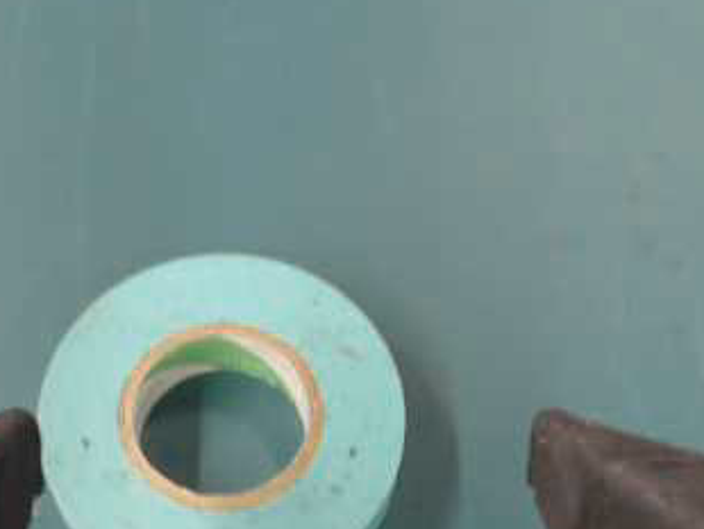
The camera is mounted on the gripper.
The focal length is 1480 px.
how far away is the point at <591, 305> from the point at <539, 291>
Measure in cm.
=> 0.8 cm
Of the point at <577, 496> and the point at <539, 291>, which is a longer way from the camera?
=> The point at <539, 291>
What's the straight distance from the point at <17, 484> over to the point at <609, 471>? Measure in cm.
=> 5.8 cm
